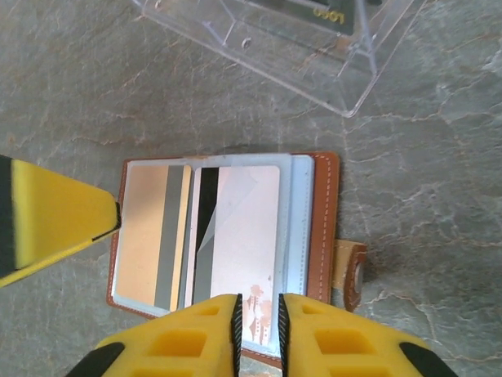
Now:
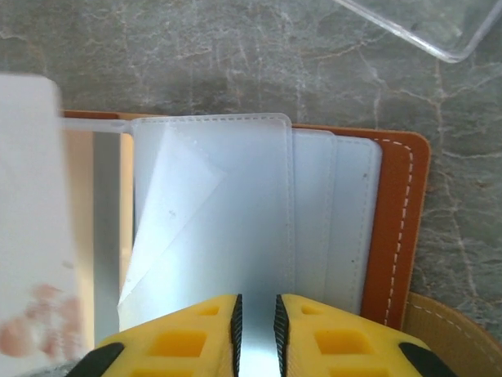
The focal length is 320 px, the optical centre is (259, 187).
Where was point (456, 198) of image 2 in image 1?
[356, 183]
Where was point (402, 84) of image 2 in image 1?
[327, 128]
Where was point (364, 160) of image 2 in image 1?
[306, 164]
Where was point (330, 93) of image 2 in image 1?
[294, 135]
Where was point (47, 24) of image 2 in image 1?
[148, 109]
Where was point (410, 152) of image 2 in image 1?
[328, 161]
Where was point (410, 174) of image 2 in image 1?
[329, 172]
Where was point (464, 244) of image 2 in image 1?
[362, 208]
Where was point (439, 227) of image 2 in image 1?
[349, 200]
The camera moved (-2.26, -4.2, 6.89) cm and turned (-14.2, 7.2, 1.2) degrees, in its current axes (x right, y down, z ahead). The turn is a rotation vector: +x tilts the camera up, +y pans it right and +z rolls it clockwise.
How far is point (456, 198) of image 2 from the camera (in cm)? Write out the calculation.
In image 1: (356, 183)
Lens distortion: small
Corrected for the turn = (356, 183) rotated by (14.2, -7.2, -1.2) degrees = (315, 101)
Disparity in x = 315 − 456 = -141 px
Pixels from centre = 315 − 259 = 56 px
Depth = (focal length × move right − pixels from centre × move ahead) / disparity = (320 × (-2.26) − 56 × 6.89) / (-141) = (-723.2 − 385.84) / (-141) = -1109.04 / (-141) = 7.9 cm
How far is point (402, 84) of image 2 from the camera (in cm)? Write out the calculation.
In image 1: (327, 128)
Lens distortion: small
Corrected for the turn = (327, 128) rotated by (14.2, -7.2, -1.2) degrees = (287, 41)
Disparity in x = 287 − 402 = -115 px
Pixels from centre = 287 − 259 = 28 px
Depth = (focal length × move right − pixels from centre × move ahead) / disparity = (320 × (-2.26) − 28 × 6.89) / (-115) = (-723.2 − 192.92) / (-115) = -916.12 / (-115) = 8.0 cm
